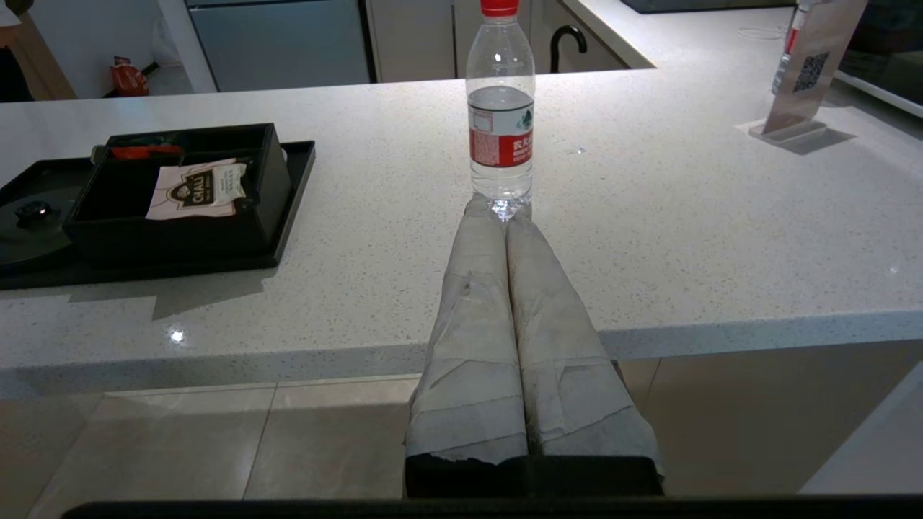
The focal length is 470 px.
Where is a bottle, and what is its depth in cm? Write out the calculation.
Position in the image: (501, 63)
Edge pixels: (469, 108), (533, 108)
Size in the image = 533 − 469 = 64 px
Real size ≈ 5.8 cm
Distance = focal length × real size ÷ size in the image = 470 × 5.8 ÷ 64 = 42.6 cm
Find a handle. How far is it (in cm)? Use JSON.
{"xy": [565, 29], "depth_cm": 110.3}
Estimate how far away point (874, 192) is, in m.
0.50
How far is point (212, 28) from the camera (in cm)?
177.6
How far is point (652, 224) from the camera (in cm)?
47.0
